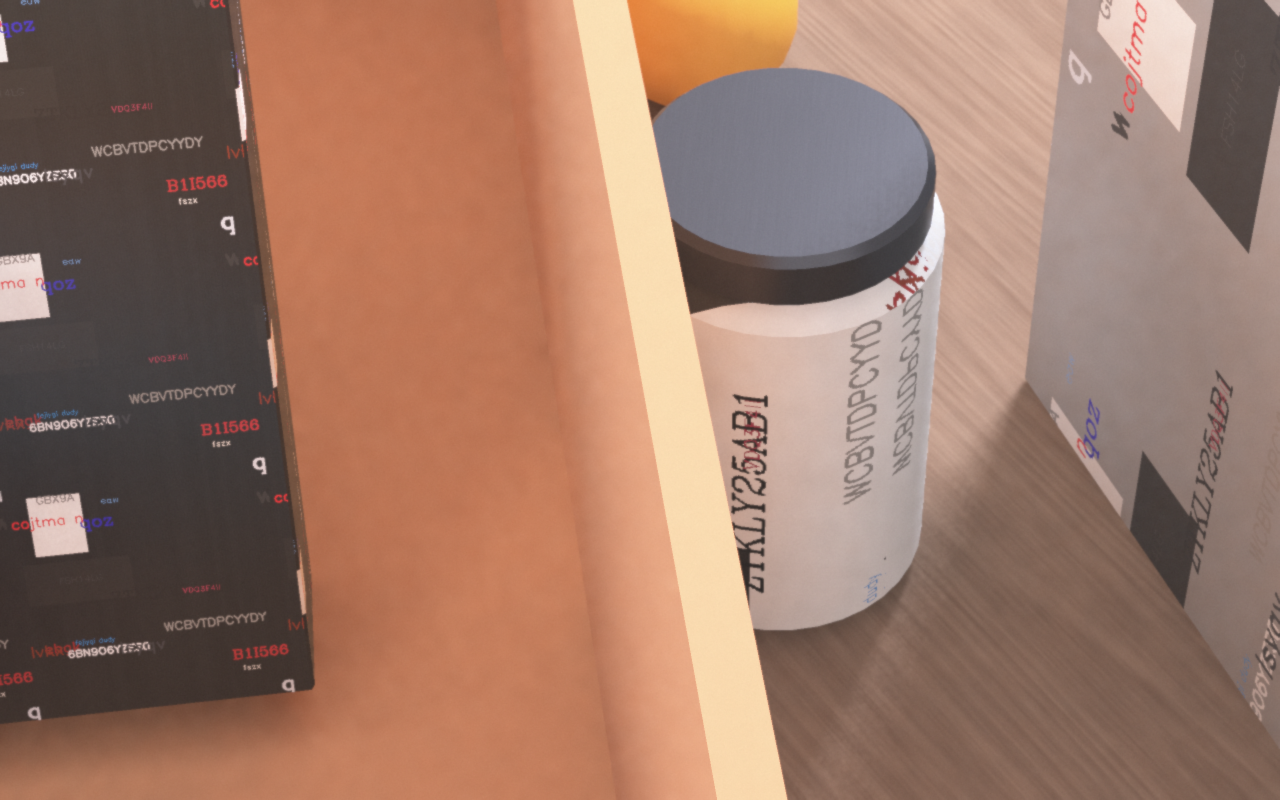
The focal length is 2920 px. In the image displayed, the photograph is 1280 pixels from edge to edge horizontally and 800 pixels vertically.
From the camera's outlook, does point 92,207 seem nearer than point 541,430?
Yes

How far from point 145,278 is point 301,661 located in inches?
4.15

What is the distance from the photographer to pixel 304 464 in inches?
30.49

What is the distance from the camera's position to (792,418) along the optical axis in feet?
2.21

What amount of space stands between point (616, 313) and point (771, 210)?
0.13 meters

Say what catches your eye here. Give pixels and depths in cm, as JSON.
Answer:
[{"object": "jar", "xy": [810, 325], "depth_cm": 65.5}]

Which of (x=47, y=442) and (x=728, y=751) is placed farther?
(x=47, y=442)

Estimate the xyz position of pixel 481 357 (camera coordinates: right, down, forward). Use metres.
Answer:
(-0.043, -0.012, 0.801)

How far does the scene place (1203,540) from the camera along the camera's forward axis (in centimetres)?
71.5

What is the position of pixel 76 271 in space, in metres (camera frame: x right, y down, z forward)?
(-0.124, -0.028, 0.644)

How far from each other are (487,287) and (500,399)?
44mm

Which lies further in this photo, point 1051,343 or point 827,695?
point 1051,343

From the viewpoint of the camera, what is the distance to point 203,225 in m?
0.64

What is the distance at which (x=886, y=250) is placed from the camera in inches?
25.60

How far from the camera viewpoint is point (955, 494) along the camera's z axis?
0.77m

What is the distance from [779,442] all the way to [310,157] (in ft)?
0.78

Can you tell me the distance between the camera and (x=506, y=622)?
2.413ft

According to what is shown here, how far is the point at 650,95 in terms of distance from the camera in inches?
33.83
